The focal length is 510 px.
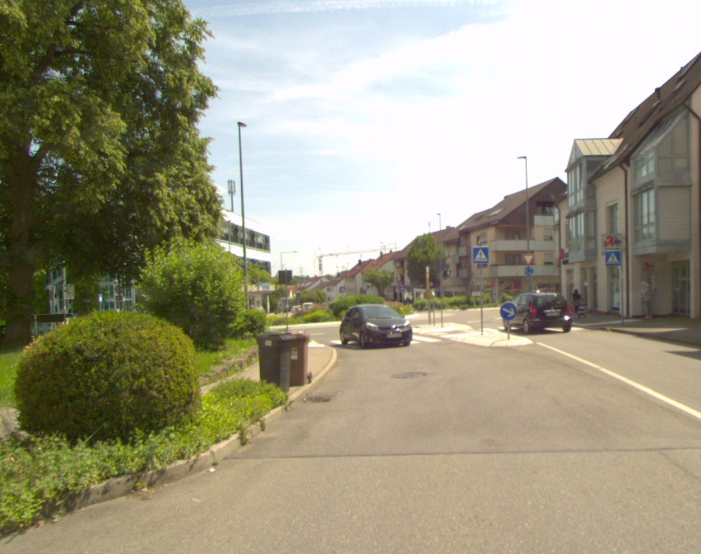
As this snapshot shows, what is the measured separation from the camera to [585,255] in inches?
1067

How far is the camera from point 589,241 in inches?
1072

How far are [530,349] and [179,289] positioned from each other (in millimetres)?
8864

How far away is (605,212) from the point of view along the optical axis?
25604 millimetres

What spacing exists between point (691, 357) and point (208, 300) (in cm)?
1085

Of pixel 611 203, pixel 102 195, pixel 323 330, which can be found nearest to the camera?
pixel 102 195

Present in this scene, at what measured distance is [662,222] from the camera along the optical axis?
19914 millimetres

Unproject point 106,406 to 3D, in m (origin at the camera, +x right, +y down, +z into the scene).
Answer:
(-2.01, 1.12, 4.72)

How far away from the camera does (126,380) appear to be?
483cm

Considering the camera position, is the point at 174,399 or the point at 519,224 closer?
the point at 174,399

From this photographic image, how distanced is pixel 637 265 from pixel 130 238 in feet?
68.3

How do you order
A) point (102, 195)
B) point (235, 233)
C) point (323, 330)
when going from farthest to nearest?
point (235, 233)
point (323, 330)
point (102, 195)

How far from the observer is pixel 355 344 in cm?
2015

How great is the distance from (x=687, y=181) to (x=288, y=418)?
20.5 m

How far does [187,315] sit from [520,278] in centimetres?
5056

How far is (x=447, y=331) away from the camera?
72.0 feet

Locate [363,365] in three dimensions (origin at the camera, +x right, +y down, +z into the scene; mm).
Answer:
(430, 2287, 12977)

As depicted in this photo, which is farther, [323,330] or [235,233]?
[235,233]

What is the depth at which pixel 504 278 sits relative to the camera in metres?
56.5

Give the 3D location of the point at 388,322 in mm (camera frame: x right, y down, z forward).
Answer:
(1411, 1534, 16883)

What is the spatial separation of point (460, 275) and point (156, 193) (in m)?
52.6

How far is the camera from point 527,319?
60.1ft

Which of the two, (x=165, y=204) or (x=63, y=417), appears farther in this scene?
(x=165, y=204)
